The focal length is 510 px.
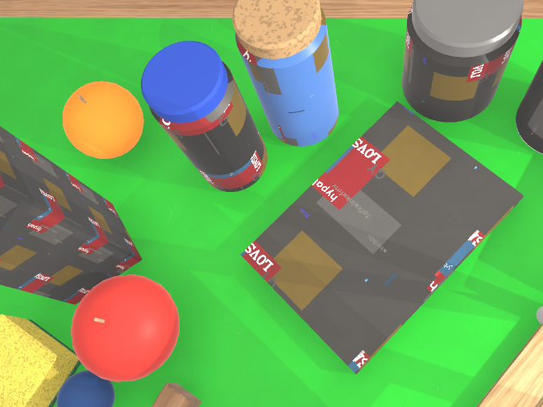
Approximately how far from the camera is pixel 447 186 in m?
0.413

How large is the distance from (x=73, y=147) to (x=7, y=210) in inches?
8.60

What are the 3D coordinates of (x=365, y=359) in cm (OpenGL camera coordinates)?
(7.0, -11.7, -38.2)

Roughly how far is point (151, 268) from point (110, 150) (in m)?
0.112

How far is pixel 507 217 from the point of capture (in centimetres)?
41.0

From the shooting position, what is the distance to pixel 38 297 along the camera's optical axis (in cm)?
46.6

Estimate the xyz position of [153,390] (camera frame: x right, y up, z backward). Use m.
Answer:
(-0.096, -0.152, -0.418)

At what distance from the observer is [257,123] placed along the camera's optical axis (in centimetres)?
48.3

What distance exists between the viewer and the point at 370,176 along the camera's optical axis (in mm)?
429

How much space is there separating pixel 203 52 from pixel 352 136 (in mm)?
171

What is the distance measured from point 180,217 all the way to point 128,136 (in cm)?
8.6

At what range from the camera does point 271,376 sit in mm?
404

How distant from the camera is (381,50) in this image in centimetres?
48.4

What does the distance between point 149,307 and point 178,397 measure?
73mm

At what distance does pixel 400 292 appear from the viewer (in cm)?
39.3

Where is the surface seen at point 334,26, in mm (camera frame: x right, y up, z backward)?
(63, 175, -503)

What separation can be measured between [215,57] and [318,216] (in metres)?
0.158

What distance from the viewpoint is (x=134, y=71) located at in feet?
1.744
